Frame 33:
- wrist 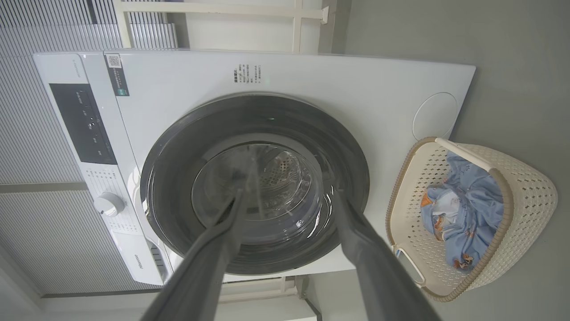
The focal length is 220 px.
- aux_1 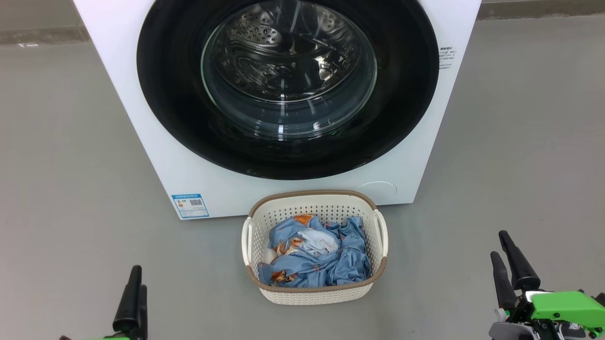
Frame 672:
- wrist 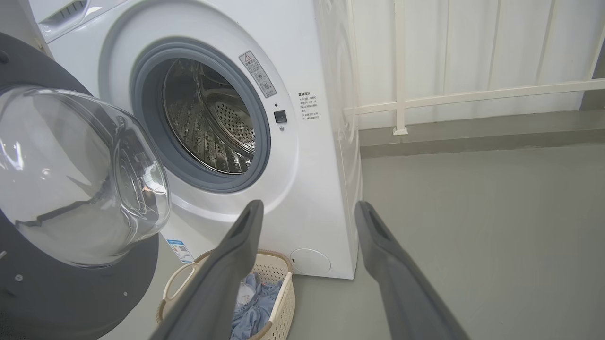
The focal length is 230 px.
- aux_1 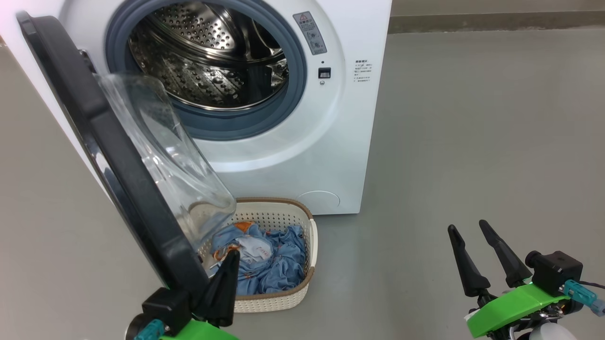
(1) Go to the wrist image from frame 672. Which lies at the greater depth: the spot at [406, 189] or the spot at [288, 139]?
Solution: spot at [406, 189]
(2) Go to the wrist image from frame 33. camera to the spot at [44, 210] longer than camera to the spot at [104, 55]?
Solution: Yep.
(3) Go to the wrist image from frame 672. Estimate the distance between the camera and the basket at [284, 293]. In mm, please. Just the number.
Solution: 455
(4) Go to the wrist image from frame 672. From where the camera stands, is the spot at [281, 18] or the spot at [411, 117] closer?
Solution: spot at [281, 18]
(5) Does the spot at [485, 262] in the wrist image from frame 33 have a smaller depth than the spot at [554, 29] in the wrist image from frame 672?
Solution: Yep.
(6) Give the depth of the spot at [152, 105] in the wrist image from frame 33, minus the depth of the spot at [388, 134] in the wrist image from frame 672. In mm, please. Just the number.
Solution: -794
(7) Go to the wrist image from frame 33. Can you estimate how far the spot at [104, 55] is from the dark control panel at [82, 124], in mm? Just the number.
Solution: 135
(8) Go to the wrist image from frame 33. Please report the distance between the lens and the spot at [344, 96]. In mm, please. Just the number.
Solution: 409
